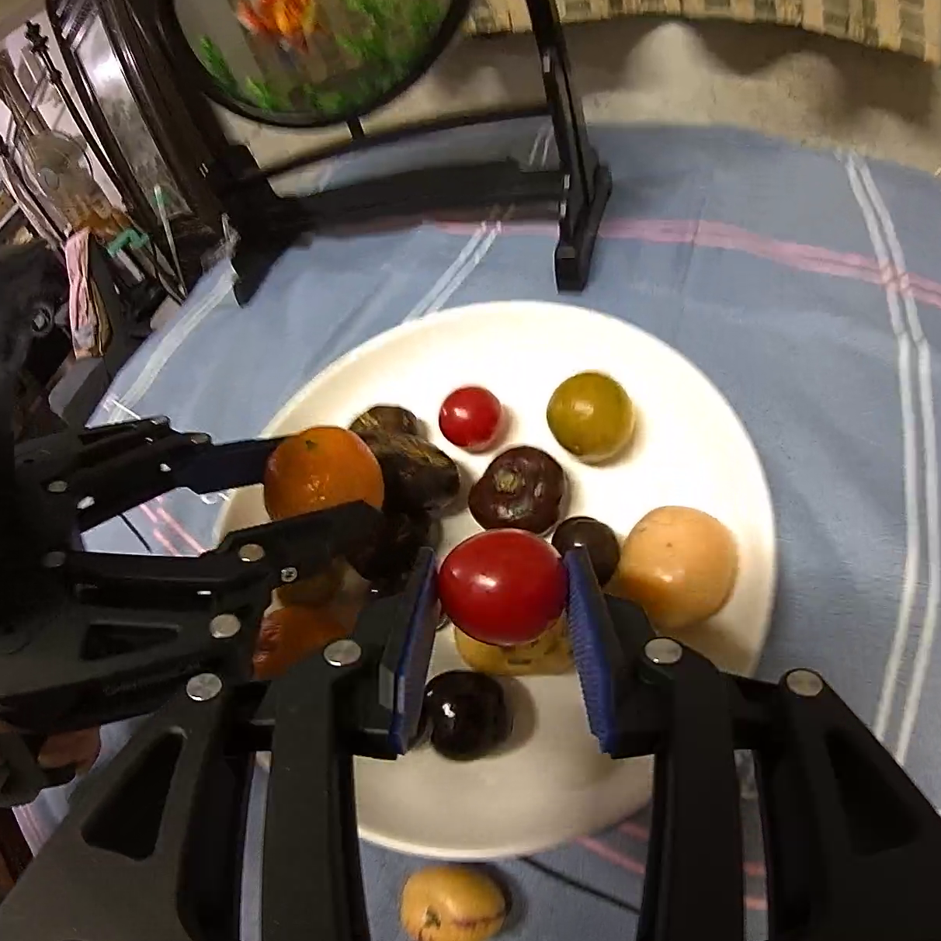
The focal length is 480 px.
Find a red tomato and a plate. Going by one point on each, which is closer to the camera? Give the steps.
Red tomato: pixel (504, 580), depth ≈ 10.8 cm
Plate: pixel (547, 790), depth ≈ 13.5 cm
Depths: 10.8 < 13.5
Closer: red tomato
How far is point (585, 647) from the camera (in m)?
0.087
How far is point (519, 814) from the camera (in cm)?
12.7
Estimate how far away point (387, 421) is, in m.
0.235
